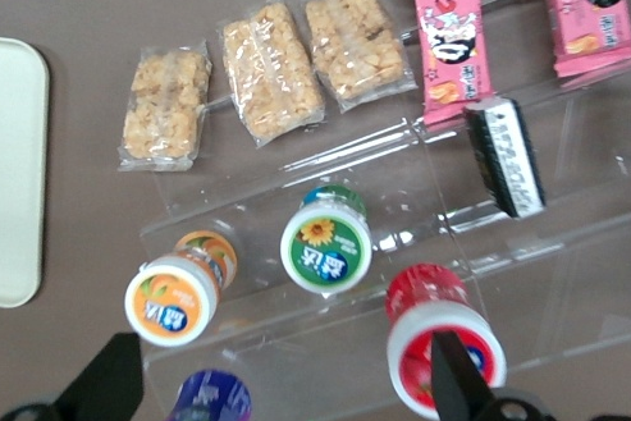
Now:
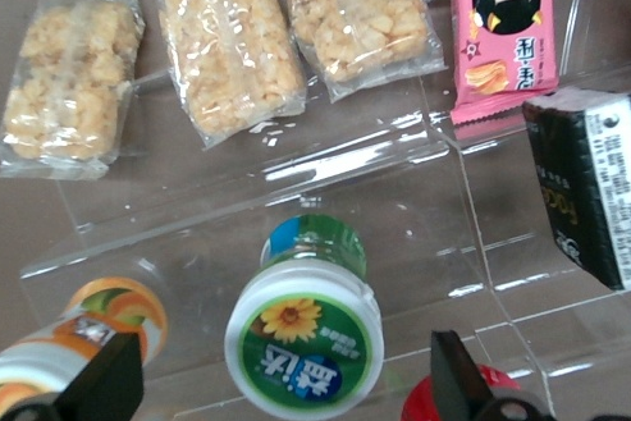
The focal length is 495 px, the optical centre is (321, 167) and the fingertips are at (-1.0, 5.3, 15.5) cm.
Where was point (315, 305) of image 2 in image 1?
[331, 222]
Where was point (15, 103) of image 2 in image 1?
[130, 121]
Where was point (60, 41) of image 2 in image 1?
[158, 79]
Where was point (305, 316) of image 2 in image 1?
[325, 229]
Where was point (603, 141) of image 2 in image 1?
[497, 127]
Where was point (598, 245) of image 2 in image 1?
[501, 190]
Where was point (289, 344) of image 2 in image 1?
[317, 246]
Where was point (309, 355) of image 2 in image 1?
[328, 252]
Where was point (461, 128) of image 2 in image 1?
[430, 127]
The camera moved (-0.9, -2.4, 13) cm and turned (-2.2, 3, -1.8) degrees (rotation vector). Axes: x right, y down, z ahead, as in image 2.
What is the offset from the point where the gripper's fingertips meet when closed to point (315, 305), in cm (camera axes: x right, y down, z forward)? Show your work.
In image 1: (331, 222)
Lens distortion: small
Without the rotation = (331, 222) rotated by (2.2, -3, 1.8) degrees = (304, 203)
Disparity in y = 203 - 305 = -102 px
Pixels from centre = 203 - 167 = 36 px
Depth = (focal length * move down - pixels from centre * move ahead) / disparity = (495 * (-2.4) - 36 * 13) / (-102) = (-1188 - 468) / (-102) = -1656 / (-102) = 16.2 cm
Right of the camera = (x - centre x) * depth / focal length = (315 - 321) * 16.2 / 495 = -0.2 cm
Down from the camera = (y - centre y) * depth / focal length = (305 - 167) * 16.2 / 495 = 4.5 cm
From the fingertips = (right, down, depth) - fingertips = (-0.2, 4.5, 16.2) - (-1.0, 5.3, 15.5) = (0.8, -0.8, 0.7) cm
Between the fingers? maybe
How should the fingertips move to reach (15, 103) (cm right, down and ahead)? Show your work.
In image 1: (130, 121)
Lens distortion: small
Without the rotation = (130, 121) rotated by (2.2, -3, 1.8) degrees = (101, 94)
Disparity in x = 101 - 15 = 86 px
Pixels from centre = 101 - 321 = -220 px
Depth = (focal length * move right - pixels from centre * move ahead) / disparity = (495 * (-0.9) - (-220) * 13) / 86 = (-445.5 - (-2860)) / 86 = 2414.5 / 86 = 28.1 cm
Right of the camera: about -17.6 cm
Down from the camera: about -3.7 cm
From the fingertips = (right, down, depth) - fingertips = (-17.6, -3.7, 28.1) - (-1.0, 5.3, 15.5) = (-16.6, -9.0, 12.6) cm
Between the fingers? no
